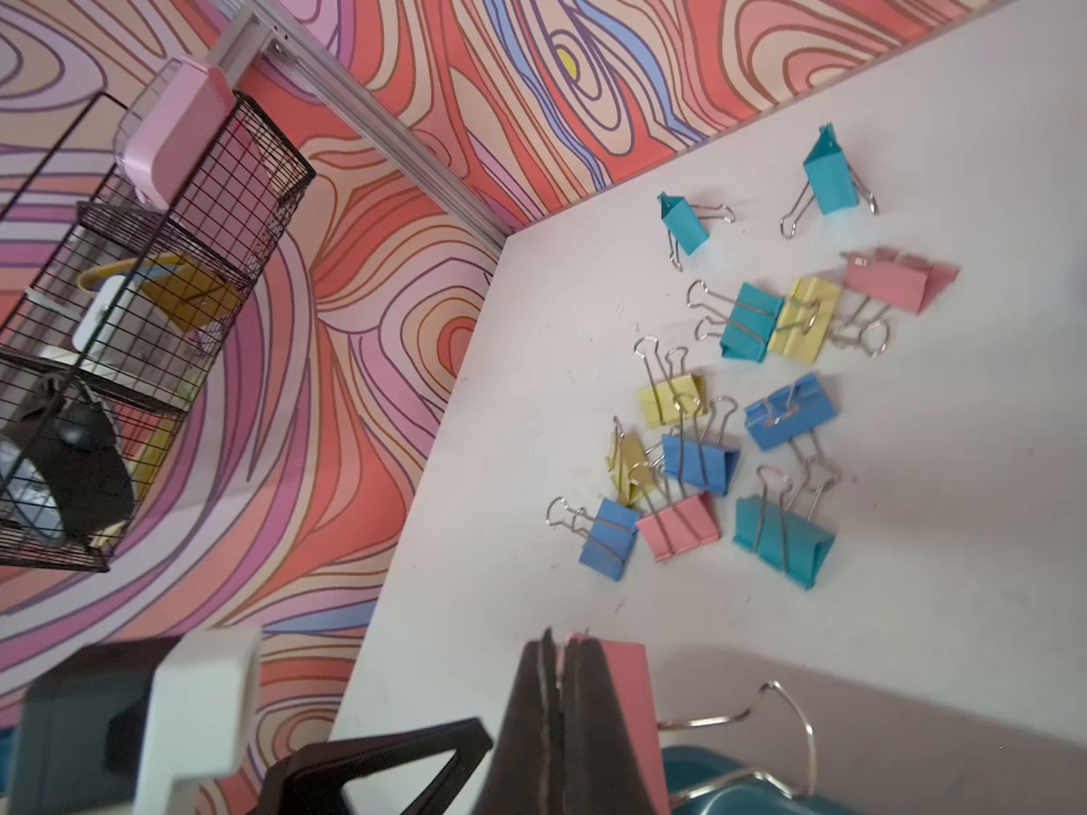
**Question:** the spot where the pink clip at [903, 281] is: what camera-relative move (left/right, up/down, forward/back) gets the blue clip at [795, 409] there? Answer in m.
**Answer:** 0.06 right, then 0.07 up, then 0.01 back

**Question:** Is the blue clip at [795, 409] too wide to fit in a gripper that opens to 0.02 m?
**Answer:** Yes

